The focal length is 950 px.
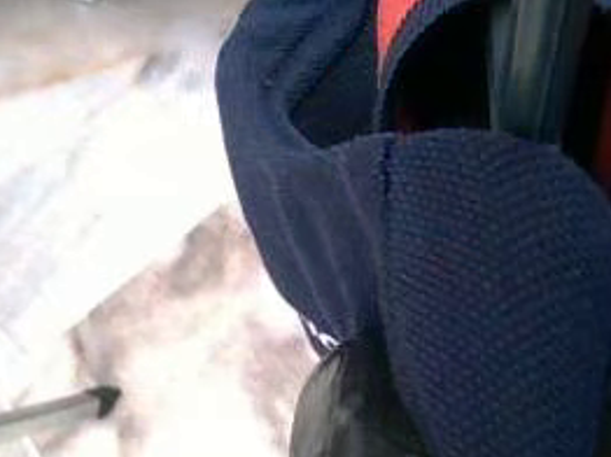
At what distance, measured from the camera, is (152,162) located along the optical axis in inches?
40.72

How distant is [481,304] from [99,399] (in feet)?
2.709

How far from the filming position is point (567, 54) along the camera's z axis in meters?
0.069

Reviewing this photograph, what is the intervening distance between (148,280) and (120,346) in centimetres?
7.3

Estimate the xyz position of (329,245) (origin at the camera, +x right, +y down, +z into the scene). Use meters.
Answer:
(0.003, 0.002, 0.092)

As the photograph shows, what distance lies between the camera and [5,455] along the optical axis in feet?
2.866

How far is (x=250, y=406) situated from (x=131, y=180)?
30.2cm

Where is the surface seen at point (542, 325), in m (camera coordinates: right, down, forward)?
(0.016, 0.007, 0.064)

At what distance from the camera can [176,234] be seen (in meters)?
0.976

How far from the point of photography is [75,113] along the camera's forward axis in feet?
3.580

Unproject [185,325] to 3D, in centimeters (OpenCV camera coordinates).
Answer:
(-11.3, 9.4, 91.4)

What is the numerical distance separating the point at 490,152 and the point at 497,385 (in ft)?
0.057

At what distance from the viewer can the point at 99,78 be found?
3.661 ft

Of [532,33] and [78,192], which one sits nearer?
[532,33]

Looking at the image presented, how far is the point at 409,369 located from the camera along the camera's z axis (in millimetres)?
66

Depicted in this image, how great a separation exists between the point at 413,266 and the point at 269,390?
804mm

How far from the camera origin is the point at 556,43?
0.068 metres

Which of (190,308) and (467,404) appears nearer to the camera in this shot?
(467,404)

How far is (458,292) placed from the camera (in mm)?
65

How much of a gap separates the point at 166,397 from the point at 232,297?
115 millimetres
